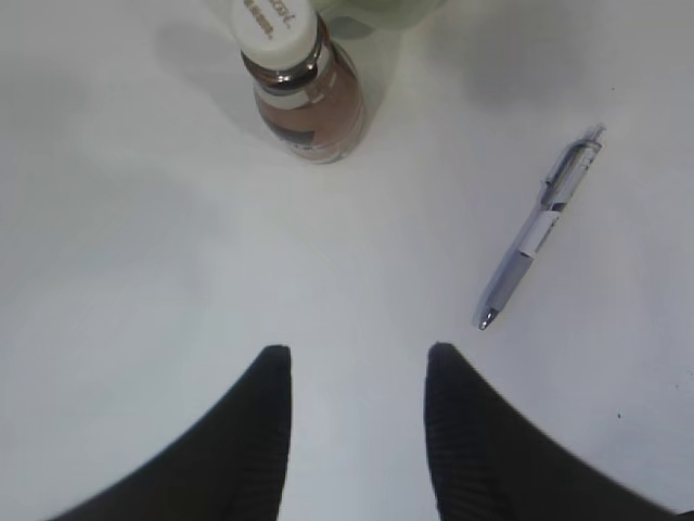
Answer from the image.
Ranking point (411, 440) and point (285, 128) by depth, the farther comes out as point (411, 440).
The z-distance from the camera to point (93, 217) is 37.6 centimeters.
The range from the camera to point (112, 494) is 6.7 centimeters.
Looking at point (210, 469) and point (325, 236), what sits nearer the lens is point (210, 469).
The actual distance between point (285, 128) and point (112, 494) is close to 22.9 centimeters.
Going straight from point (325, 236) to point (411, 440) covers 14.7 centimeters.
